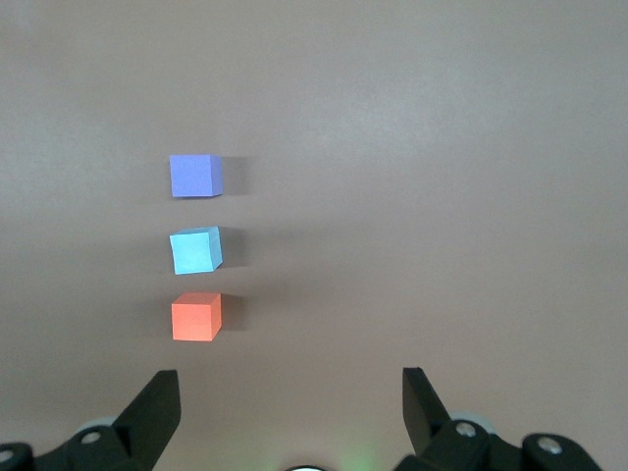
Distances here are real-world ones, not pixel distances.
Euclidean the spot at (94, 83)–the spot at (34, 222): 253 mm.
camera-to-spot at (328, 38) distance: 573 mm.
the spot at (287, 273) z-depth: 641 mm.
